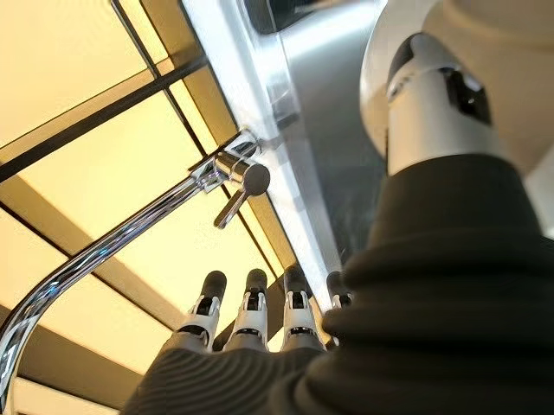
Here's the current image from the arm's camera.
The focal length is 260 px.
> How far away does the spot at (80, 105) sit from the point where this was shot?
Approx. 30.7 centimeters
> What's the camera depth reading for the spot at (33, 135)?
Approx. 29.5 centimeters
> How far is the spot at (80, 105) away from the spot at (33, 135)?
Approx. 5.9 centimeters
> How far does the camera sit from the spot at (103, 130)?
Approx. 33.4 centimeters
